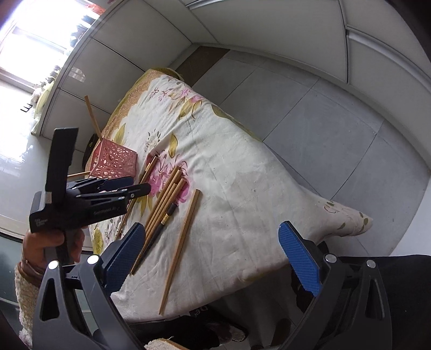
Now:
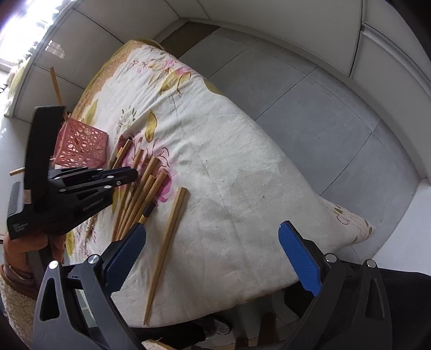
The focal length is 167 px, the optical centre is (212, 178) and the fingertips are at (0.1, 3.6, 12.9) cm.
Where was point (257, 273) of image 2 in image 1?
[253, 253]
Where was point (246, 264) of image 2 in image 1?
[243, 245]
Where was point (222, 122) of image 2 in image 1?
[225, 139]
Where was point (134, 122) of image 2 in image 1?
[159, 143]
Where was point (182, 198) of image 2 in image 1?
[196, 198]
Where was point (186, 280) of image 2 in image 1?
[198, 264]
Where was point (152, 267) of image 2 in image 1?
[171, 257]
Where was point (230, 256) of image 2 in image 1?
[231, 240]
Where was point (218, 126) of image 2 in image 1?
[222, 142]
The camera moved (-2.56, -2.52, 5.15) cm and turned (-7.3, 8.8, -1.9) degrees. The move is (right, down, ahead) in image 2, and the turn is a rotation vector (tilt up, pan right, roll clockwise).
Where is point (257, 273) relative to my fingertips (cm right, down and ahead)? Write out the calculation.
In image 1: (253, 253)
Lens distortion: too large to triangulate
Depth ≈ 13.0 cm
Right of the camera ≈ 4.2 cm
Down from the camera ≈ 8.8 cm
Offset = (right, down, depth) − fingertips = (4.2, 8.8, 13.0) − (0.1, 3.6, 12.9) = (4.1, 5.2, 0.1) cm
Between the fingers? no
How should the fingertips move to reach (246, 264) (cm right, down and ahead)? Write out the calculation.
In image 1: (243, 245)
Lens distortion: too large to triangulate
Depth ≈ 13.6 cm
Right of the camera ≈ 3.1 cm
Down from the camera ≈ 7.9 cm
Offset = (right, down, depth) − fingertips = (3.1, 7.9, 13.6) − (0.1, 3.6, 12.9) = (3.0, 4.3, 0.7) cm
Between the fingers? no
